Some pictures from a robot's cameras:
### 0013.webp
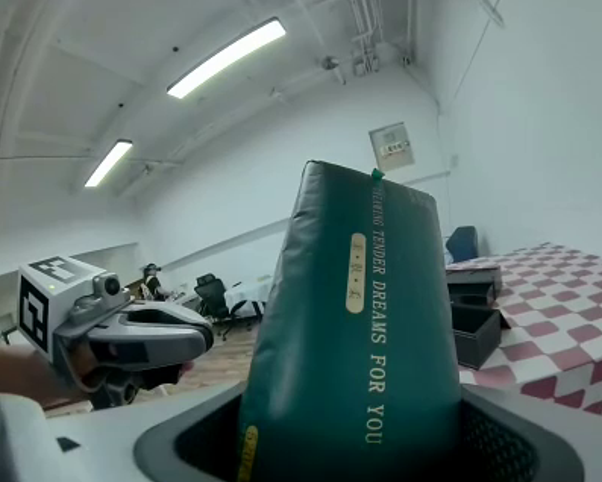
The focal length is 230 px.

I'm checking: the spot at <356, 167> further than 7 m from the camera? No
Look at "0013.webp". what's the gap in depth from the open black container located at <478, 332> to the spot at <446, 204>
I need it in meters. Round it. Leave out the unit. 2.2
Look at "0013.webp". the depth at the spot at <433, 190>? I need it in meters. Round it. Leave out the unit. 2.6
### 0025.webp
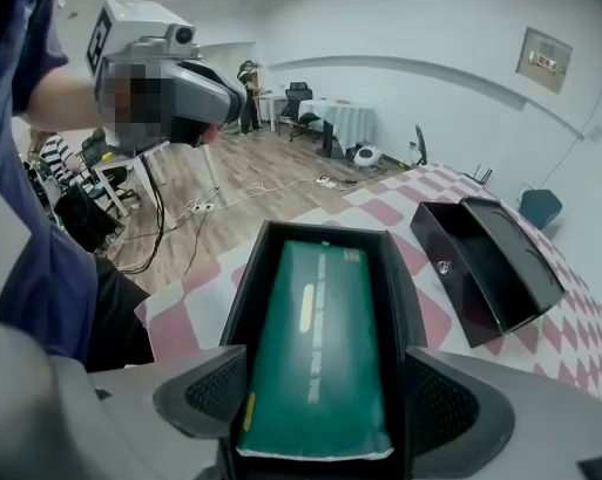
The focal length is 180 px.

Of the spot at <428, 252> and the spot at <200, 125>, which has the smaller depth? spot at <200, 125>
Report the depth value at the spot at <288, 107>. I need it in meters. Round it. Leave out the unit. 3.2
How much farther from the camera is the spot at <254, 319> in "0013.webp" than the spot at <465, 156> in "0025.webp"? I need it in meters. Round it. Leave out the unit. 2.5
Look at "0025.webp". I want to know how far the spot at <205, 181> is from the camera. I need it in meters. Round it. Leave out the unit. 2.2
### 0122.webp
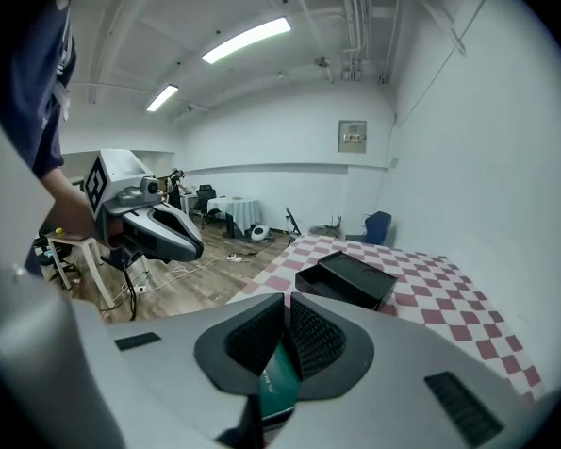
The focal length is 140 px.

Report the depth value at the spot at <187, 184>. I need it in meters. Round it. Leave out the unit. 4.3
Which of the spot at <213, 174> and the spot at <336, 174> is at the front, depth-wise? spot at <336, 174>
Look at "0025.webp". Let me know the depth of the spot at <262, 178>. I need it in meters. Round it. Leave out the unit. 2.1
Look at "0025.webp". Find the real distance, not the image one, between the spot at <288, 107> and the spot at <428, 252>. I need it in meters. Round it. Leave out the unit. 4.0
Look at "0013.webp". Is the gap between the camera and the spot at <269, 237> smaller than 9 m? Yes
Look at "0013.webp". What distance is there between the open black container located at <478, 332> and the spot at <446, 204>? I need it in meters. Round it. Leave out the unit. 2.7
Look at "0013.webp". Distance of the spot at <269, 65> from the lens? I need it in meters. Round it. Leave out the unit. 2.6
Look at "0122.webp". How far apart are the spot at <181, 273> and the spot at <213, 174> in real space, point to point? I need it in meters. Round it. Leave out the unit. 2.9
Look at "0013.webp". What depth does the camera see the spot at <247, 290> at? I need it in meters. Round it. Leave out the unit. 2.7
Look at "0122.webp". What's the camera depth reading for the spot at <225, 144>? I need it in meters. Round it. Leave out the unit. 3.2
